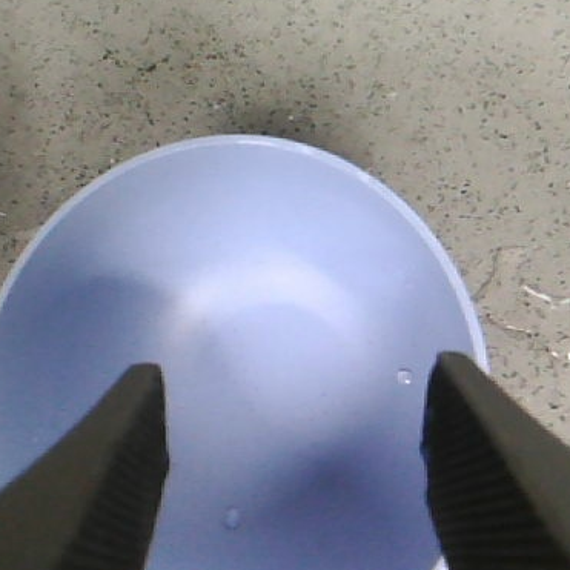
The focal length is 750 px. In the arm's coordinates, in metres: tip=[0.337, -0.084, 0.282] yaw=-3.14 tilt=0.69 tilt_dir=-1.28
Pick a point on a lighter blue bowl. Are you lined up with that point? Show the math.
Lighter blue bowl: at (292, 300)
Going straight down, the gripper lands at: (403, 425)
Gap right in the image ≈ -0.040 m
Gap up in the image ≈ 0.047 m
Image right, in the arm's axes = (cos(yaw), sin(yaw)) = (cos(-3.14), sin(-3.14)) = (-1.000, -0.002)
Image up, in the arm's axes = (-sin(yaw), cos(yaw)) = (0.002, -1.000)
Move = gap right × image right + gap up × image up = -0.040 × (-1.000, -0.002) + 0.047 × (0.002, -1.000) = (0.040, -0.047) m
New position = tip + move = (0.337, -0.084) + (0.040, -0.047) = (0.377, -0.131) m
Length of the move = √(0.040² + (-0.047)²) = 0.062 m
Lined up (within 0.02 m)? 0.062 ≥ 0.02, so no
